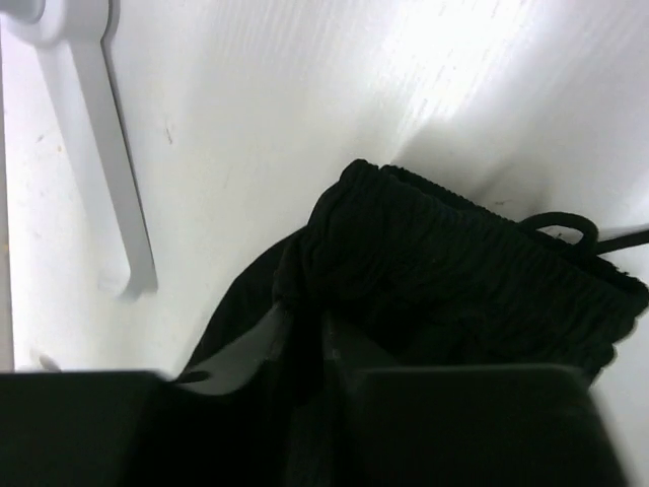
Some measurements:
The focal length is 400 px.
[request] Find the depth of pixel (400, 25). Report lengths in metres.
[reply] About 0.168 m
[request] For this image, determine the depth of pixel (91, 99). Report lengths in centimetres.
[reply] About 22.3 cm
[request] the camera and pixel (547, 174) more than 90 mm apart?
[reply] Yep
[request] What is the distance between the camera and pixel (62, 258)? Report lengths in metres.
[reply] About 0.325 m
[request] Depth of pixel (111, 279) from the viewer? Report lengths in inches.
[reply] About 10.9 in
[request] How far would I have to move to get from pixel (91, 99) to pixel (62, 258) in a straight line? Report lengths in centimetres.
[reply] About 16.1 cm
